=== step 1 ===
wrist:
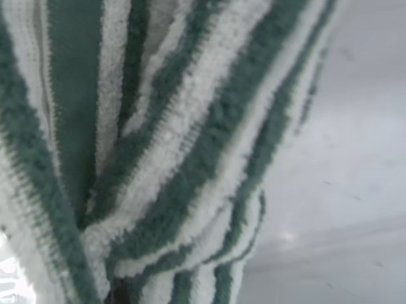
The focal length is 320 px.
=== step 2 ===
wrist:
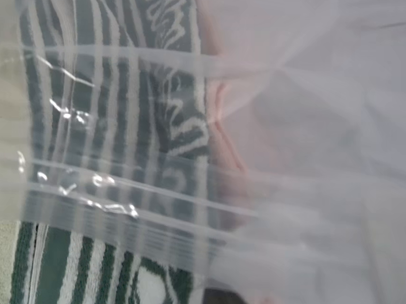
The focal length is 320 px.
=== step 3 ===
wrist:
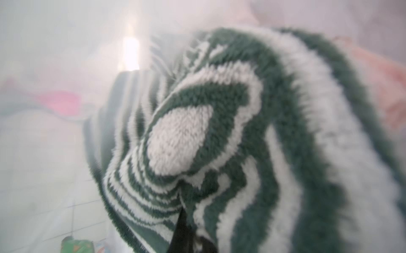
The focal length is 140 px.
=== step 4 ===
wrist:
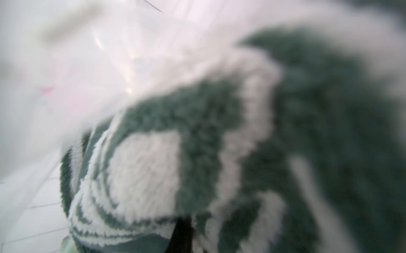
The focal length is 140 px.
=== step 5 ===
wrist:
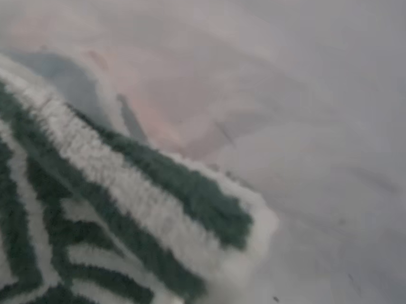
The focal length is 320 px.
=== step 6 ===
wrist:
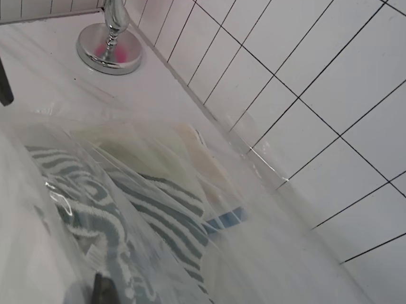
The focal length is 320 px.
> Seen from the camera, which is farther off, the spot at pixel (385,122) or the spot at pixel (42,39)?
The spot at pixel (42,39)
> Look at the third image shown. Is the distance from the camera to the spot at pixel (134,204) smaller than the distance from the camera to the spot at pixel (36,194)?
Yes
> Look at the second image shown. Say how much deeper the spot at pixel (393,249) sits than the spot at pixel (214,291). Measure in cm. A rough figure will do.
22 cm
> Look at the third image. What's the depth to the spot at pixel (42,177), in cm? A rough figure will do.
52 cm
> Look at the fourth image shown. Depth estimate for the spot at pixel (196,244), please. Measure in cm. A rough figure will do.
7 cm
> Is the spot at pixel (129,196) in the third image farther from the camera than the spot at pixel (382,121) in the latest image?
No
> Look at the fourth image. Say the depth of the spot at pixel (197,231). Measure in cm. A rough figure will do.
7 cm
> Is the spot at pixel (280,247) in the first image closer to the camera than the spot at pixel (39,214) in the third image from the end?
Yes
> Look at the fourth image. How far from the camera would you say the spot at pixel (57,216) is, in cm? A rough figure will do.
51 cm
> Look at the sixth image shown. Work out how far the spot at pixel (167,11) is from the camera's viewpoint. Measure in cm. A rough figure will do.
73 cm
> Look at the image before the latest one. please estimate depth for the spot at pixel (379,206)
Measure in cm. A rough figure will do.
13 cm
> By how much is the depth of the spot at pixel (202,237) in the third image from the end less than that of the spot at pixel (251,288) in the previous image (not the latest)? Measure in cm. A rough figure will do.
8 cm
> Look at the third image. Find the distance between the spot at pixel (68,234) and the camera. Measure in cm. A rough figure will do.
51 cm
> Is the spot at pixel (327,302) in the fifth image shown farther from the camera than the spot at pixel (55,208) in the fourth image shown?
No
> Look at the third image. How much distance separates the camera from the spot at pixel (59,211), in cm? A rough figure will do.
52 cm
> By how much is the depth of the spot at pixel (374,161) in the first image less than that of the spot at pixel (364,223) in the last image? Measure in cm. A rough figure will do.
42 cm
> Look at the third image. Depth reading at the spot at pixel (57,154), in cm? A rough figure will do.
57 cm
